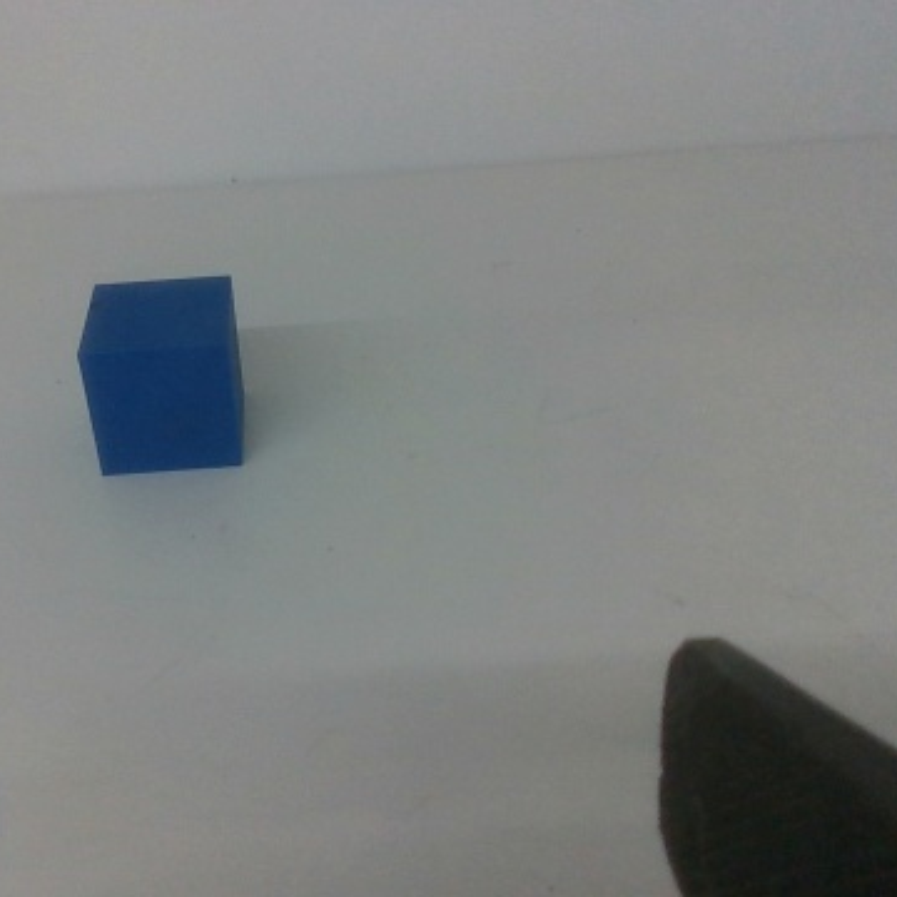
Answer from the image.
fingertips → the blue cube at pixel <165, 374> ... 10 in
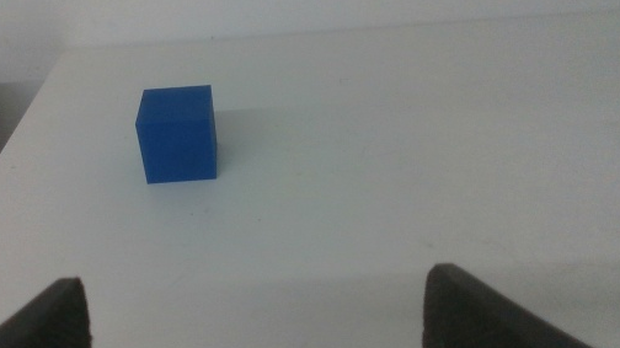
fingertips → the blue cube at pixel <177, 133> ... 10 in
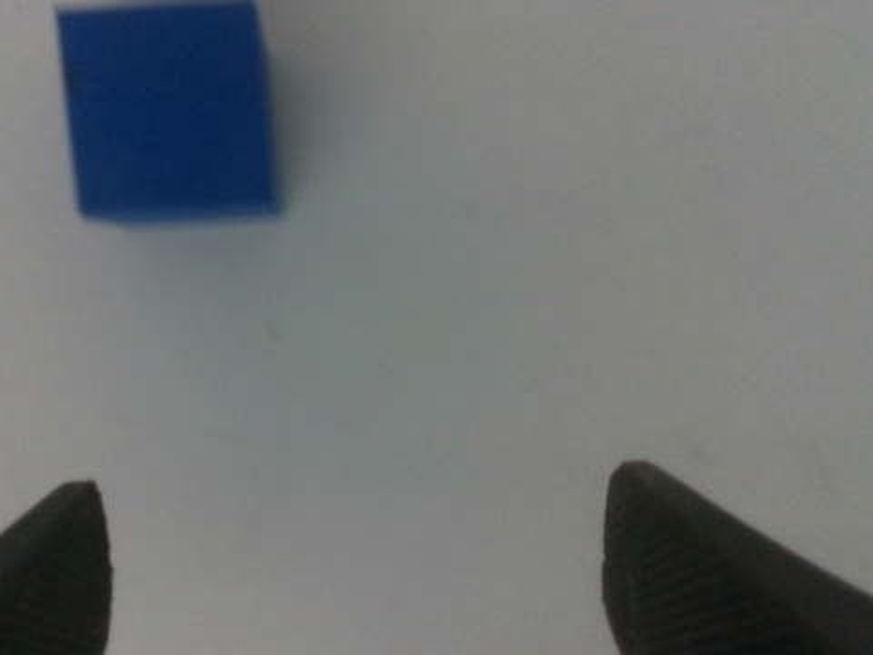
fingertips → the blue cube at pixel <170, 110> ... 5 in
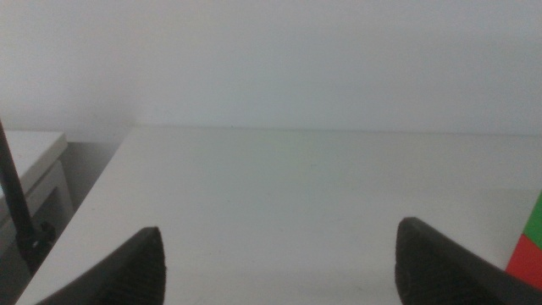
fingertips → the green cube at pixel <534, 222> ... 13 in
